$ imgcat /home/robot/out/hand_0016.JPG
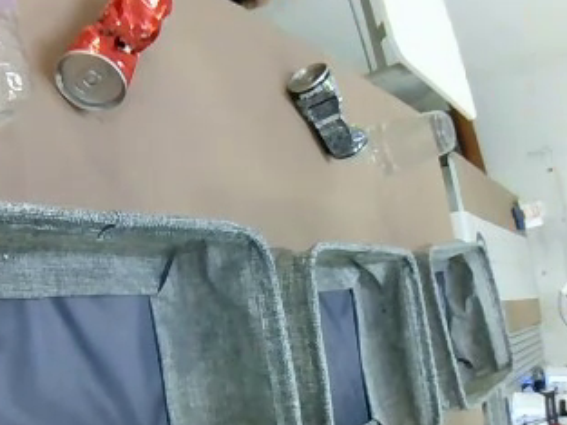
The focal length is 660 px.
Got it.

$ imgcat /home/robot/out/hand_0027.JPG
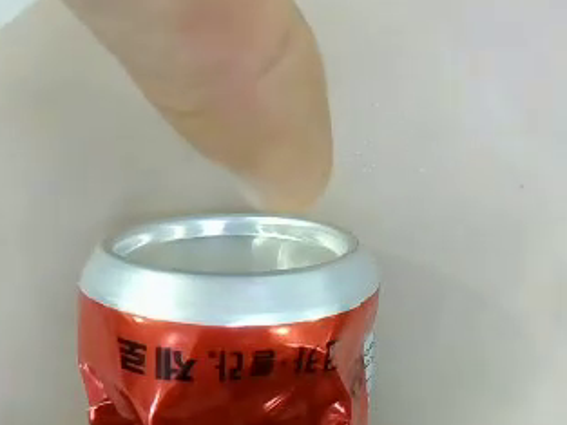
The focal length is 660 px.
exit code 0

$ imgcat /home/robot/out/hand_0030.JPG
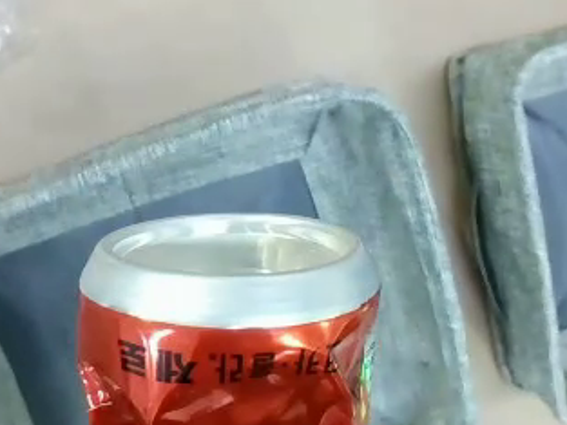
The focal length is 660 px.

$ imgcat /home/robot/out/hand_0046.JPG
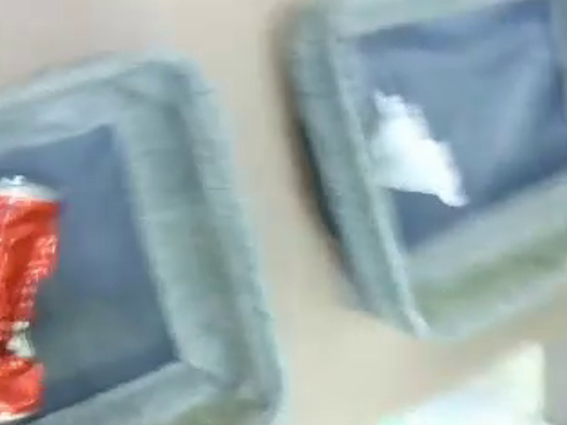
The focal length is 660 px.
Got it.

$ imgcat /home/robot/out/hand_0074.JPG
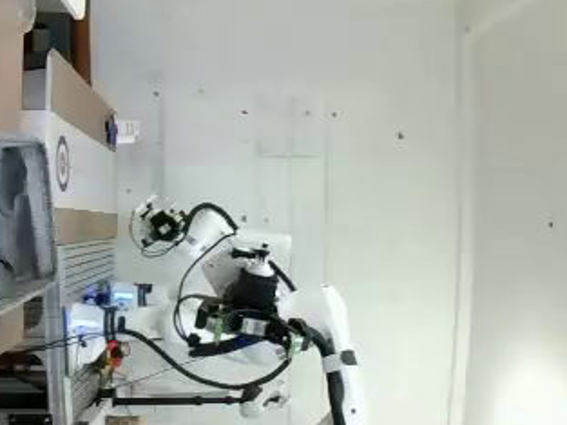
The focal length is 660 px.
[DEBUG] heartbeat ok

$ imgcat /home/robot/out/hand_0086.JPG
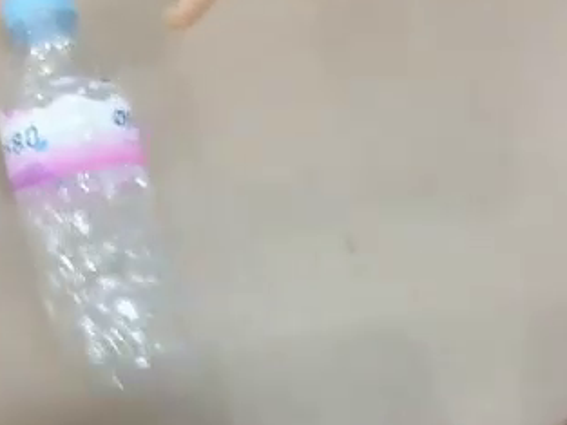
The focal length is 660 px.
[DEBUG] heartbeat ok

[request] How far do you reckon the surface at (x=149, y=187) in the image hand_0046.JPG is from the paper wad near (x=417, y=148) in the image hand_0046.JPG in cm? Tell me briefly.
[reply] Roughly 17 cm in a straight line.
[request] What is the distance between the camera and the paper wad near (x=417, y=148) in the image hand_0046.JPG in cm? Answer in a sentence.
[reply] It's 42 cm away.
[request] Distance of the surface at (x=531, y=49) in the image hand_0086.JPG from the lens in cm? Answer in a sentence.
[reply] The camera is 39 cm from the surface at (x=531, y=49) in the image hand_0086.JPG.
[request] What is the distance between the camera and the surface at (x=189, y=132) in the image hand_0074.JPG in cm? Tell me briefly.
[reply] Roughly 367 cm.
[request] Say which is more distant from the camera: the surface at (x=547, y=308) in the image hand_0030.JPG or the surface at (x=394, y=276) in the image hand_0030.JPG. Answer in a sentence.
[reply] My answer is the surface at (x=394, y=276) in the image hand_0030.JPG.
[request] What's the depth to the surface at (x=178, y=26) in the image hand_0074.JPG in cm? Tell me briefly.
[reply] 364 cm, roughly.
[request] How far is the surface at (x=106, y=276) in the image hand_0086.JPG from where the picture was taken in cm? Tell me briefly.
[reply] 27 cm from the camera.
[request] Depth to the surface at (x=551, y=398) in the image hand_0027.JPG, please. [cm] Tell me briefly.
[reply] Around 16 cm.
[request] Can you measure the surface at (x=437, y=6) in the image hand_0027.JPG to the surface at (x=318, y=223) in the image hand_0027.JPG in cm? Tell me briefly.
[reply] Best guess: 6 cm.
